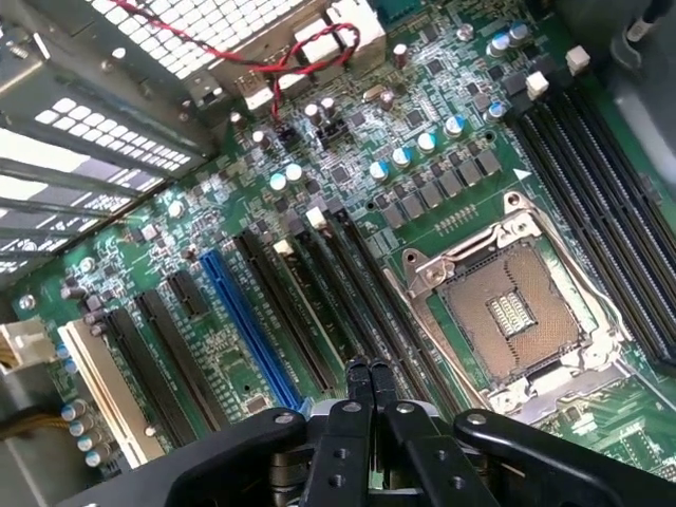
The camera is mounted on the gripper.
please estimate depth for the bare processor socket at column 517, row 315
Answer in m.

0.201 metres

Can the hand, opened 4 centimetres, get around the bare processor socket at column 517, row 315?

no

